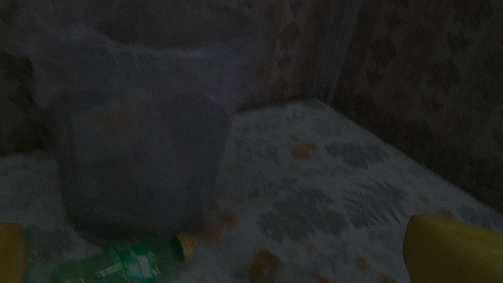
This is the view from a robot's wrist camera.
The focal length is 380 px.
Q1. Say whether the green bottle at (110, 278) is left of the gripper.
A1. Yep.

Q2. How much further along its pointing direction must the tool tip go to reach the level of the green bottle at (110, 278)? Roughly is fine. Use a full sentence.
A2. Projected onto the approach axis, the distance from the fingertips to the green bottle at (110, 278) comes to 196 millimeters.

